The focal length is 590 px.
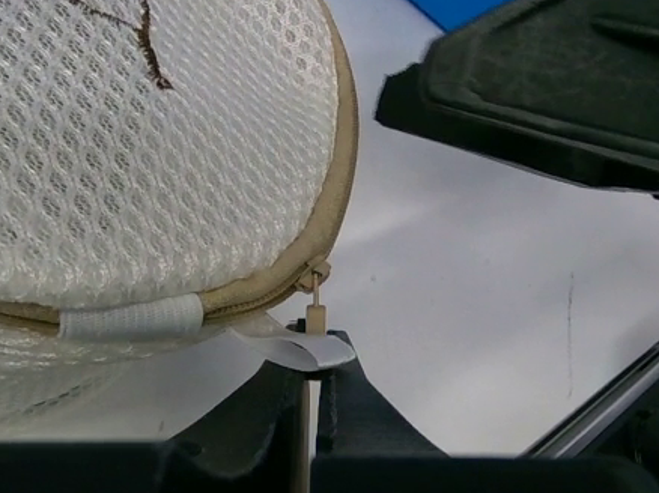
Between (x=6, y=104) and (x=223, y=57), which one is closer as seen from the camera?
(x=6, y=104)

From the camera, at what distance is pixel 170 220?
0.114 m

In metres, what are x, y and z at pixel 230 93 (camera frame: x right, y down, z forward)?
(-0.022, -0.034, 0.134)

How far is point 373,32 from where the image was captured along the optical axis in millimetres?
419

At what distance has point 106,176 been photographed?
110 mm

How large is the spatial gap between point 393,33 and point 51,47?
354 mm

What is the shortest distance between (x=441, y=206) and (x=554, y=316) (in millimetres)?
121

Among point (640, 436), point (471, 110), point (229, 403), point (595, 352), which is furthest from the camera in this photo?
point (595, 352)

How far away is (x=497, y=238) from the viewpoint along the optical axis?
0.417 meters

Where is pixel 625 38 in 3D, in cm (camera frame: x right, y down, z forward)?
(5.8, -4.1, 11.4)

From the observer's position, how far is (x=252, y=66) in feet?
0.461

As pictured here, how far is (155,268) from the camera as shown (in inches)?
4.32

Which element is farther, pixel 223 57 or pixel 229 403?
pixel 223 57

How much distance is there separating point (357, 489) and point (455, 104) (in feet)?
0.317

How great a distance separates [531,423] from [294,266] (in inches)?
12.03

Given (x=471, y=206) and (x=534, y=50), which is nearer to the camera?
(x=534, y=50)

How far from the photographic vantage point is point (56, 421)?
0.236 meters

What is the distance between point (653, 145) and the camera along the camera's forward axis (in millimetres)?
114

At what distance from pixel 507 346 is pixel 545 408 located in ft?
0.162

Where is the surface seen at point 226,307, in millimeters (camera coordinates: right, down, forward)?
(-21, 12, 119)

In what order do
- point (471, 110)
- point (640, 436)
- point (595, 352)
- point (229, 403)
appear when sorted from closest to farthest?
point (229, 403) < point (471, 110) < point (640, 436) < point (595, 352)

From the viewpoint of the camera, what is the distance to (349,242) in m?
0.345
